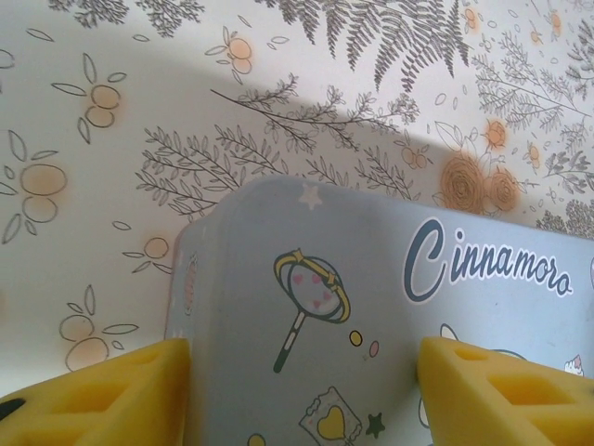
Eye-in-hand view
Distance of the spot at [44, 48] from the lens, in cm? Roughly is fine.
That's 13 centimeters.
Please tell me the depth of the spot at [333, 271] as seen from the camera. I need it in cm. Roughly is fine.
I'd estimate 8 centimeters.
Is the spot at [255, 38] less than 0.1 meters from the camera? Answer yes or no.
no
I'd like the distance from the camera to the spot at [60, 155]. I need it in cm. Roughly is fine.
The spot at [60, 155] sits about 12 centimeters away.
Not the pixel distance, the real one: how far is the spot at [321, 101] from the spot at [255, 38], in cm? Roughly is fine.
Around 4 centimeters.
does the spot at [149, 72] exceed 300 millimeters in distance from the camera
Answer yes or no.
no
